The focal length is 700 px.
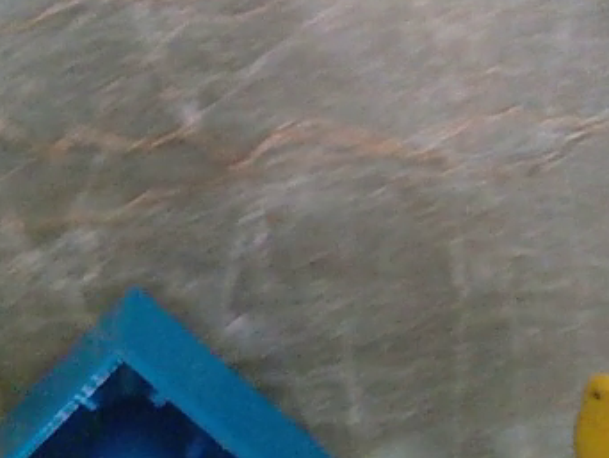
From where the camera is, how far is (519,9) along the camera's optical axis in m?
0.099

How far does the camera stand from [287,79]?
96 millimetres

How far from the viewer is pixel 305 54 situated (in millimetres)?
96

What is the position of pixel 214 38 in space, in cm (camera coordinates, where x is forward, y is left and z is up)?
(9.3, 1.2, 2.6)

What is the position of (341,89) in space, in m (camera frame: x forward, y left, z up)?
(0.098, -0.005, 0.020)

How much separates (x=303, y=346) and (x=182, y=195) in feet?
0.096

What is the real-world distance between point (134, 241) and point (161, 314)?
0.011 metres

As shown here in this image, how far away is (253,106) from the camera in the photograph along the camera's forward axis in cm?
9.6

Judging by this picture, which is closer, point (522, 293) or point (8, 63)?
point (8, 63)

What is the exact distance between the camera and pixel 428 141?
102 mm

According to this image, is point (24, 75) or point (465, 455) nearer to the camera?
point (24, 75)

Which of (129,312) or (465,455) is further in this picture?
(465,455)

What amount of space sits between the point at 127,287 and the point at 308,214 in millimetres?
28

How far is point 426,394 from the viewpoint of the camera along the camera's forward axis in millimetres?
112

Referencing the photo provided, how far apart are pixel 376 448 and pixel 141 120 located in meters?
0.062

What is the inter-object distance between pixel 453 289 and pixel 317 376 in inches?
0.96

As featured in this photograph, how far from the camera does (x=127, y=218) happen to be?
0.098 m

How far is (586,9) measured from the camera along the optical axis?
0.330 feet

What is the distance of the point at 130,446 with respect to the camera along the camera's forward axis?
0.081 metres

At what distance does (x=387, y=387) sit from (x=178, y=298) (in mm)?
35

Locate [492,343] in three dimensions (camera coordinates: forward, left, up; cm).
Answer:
(11.2, -2.9, -1.7)
